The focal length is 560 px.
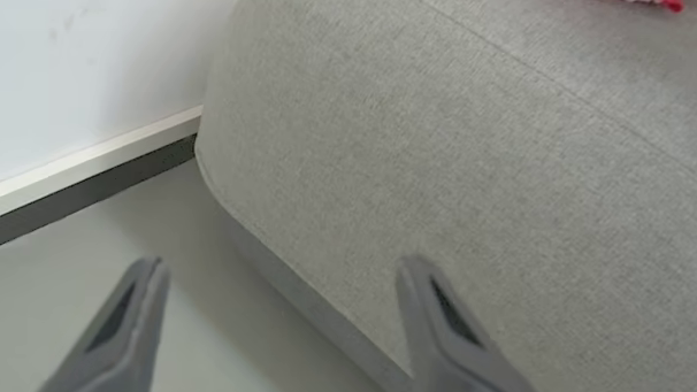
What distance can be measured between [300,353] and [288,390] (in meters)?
0.042

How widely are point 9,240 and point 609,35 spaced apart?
501 millimetres

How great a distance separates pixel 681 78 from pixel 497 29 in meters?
0.099

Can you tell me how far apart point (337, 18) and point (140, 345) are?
0.307 metres

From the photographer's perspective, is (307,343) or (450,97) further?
(307,343)

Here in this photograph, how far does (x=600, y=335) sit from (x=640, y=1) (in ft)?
0.656

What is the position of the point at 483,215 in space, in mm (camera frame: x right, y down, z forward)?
(76, 12, 332)

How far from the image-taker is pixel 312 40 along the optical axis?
0.369 meters

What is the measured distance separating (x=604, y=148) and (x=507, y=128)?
0.158 ft

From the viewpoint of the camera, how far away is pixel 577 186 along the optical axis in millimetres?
309

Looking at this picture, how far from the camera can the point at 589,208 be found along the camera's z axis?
30.7 centimetres

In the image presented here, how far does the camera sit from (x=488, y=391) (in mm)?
74

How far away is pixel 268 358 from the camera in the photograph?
0.499 meters

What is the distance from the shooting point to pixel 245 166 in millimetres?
434

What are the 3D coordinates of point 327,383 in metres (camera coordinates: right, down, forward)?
(-0.019, 0.170, 0.501)

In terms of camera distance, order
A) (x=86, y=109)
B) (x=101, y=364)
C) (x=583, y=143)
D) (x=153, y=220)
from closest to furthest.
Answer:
(x=101, y=364) < (x=583, y=143) < (x=86, y=109) < (x=153, y=220)

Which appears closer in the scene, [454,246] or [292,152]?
[454,246]

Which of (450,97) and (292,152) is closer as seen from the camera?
(450,97)

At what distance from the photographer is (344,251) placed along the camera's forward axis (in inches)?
15.80

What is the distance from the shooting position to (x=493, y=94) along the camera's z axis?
1.068 feet

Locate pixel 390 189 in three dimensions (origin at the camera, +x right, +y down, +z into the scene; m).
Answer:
(0.025, -0.004, 0.360)

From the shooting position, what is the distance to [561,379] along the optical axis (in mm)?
339

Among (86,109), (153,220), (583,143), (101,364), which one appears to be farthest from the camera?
(153,220)
